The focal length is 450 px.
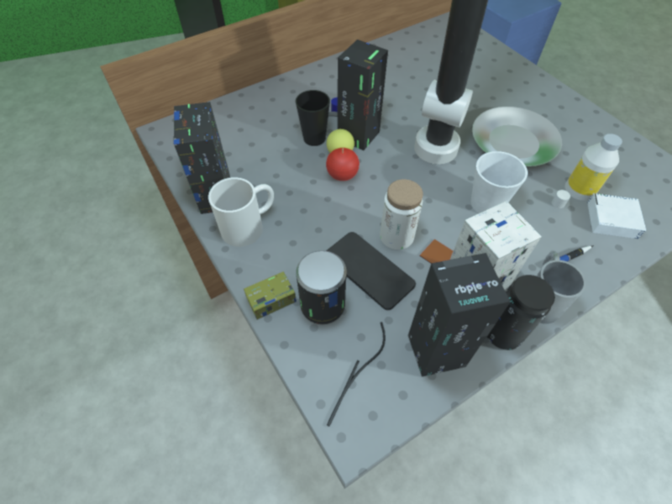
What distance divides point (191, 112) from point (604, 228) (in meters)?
0.76

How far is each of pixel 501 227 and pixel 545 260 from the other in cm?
20.1

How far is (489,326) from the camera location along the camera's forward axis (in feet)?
1.86

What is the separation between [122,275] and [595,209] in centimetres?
154.5

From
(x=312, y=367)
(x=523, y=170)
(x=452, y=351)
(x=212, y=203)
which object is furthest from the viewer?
(x=523, y=170)

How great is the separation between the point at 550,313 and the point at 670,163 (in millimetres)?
512

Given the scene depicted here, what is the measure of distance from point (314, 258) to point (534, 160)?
1.771ft

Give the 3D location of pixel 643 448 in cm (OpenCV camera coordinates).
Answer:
(91.8, 58.9, 135.3)

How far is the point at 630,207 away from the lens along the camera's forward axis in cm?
83.5

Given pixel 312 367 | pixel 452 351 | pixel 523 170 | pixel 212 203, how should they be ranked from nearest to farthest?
pixel 452 351 < pixel 312 367 < pixel 212 203 < pixel 523 170

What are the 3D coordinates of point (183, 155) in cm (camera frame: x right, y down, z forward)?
(-24.8, -15.6, 73.5)

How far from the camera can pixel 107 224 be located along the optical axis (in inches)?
71.81

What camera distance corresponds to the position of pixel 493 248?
582mm

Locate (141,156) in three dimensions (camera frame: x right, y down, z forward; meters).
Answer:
(-0.877, -0.430, 2.042)

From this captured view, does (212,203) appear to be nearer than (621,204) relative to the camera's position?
Yes

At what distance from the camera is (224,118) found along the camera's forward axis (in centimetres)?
101.4

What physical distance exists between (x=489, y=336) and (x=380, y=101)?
50.3cm

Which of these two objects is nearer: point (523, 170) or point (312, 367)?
point (312, 367)

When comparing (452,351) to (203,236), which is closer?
(452,351)

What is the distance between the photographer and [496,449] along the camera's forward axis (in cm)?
135.1

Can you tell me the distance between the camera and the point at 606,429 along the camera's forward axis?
4.540ft

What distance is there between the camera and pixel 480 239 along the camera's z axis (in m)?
0.59

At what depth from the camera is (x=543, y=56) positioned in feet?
8.15
